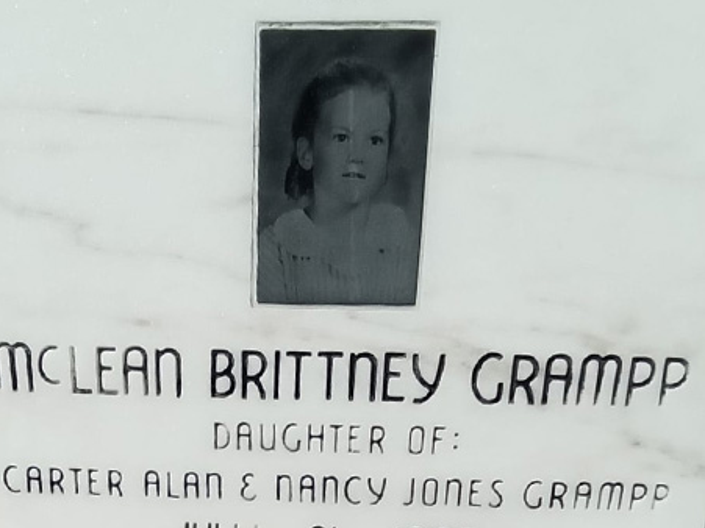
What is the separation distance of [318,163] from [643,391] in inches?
33.6

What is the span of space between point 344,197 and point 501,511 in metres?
0.79

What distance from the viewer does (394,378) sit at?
6.11 ft

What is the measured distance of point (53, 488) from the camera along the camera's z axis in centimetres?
194

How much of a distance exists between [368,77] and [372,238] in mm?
320

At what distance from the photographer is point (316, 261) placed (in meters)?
1.80

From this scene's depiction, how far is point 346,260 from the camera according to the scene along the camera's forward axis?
5.89ft

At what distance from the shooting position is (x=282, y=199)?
176 centimetres

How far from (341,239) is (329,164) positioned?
15 centimetres

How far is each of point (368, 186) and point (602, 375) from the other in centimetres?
65

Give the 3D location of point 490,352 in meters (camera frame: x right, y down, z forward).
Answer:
(0.29, 0.19, 1.85)

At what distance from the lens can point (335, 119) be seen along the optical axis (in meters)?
1.75

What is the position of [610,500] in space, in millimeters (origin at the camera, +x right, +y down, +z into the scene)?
(576, 529, 1937)

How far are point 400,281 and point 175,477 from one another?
2.19 ft

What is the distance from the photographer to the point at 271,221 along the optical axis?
1.77 metres

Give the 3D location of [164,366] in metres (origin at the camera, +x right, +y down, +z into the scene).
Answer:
(-0.40, 0.22, 1.85)

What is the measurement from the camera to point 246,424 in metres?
1.89

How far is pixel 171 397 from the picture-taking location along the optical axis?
1875 mm
